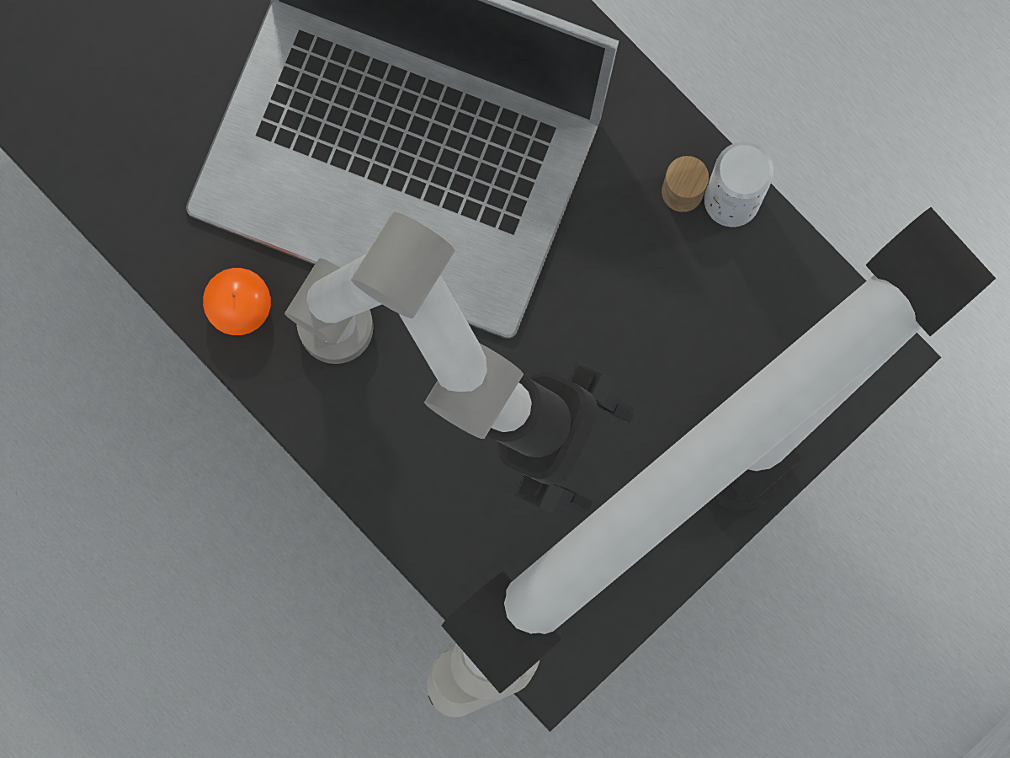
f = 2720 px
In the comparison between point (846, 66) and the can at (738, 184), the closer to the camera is the can at (738, 184).
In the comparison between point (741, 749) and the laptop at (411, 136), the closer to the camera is the laptop at (411, 136).
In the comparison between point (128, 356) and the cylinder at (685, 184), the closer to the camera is the cylinder at (685, 184).
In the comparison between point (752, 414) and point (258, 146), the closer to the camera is point (752, 414).
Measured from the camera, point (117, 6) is 9 ft away.
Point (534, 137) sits 8 ft from the camera.
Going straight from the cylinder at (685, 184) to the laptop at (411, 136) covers 1 ft.
